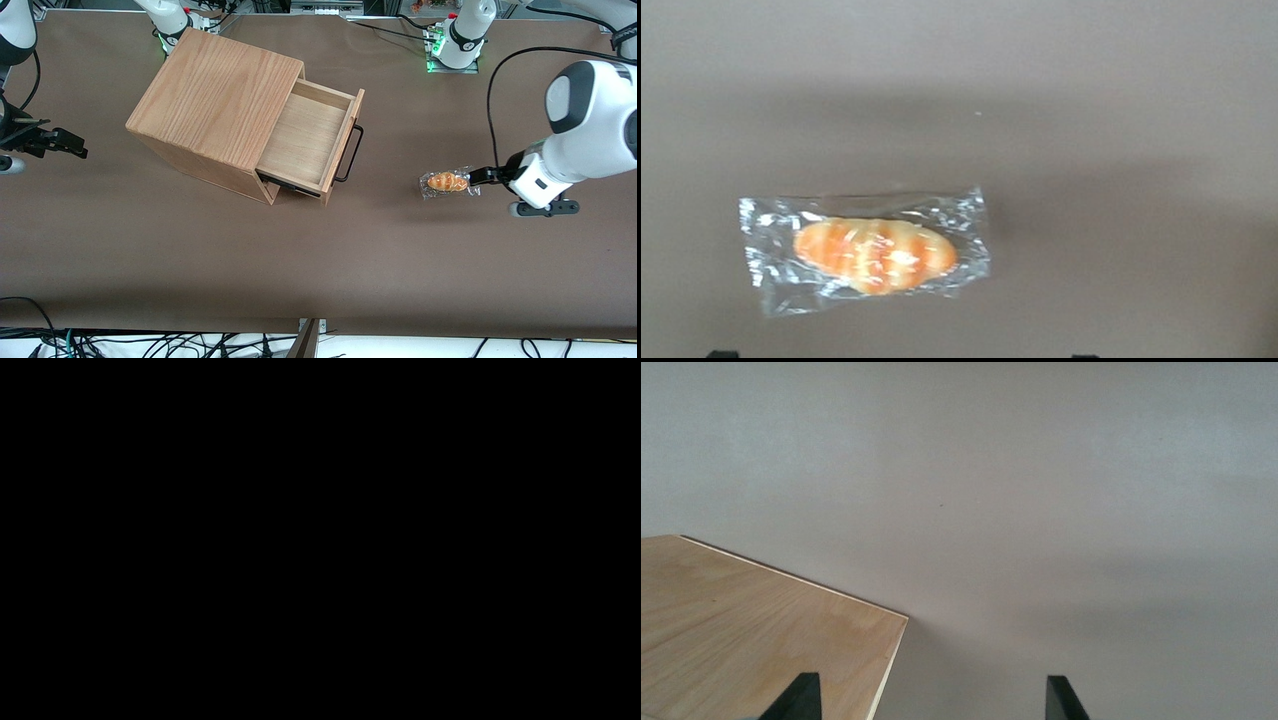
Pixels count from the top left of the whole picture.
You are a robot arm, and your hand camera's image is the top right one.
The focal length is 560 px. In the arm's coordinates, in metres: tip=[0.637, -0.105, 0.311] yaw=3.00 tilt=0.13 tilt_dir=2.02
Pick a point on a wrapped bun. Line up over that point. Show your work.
Wrapped bun: at (873, 255)
Going straight down, the gripper lands at: (897, 116)
Offset right in the image ~ -0.022 m
Offset up in the image ~ -0.105 m
Image right, in the arm's axes = (cos(yaw), sin(yaw)) = (cos(3.00), sin(3.00)) = (-0.990, 0.141)
Image up, in the arm's axes = (-sin(yaw), cos(yaw)) = (-0.141, -0.990)
Move = offset right * image right + offset up * image up = -0.022 * (-0.990, 0.141) + (-0.105) * (-0.141, -0.990) = (0.037, 0.101) m
New position = tip + move = (0.637, -0.105) + (0.037, 0.101) = (0.674, -0.004) m
Distance to move = sqrt(0.037**2 + 0.101**2) = 0.108 m
Lined up already (within 0.02 m)? 0.108 >= 0.02, so no
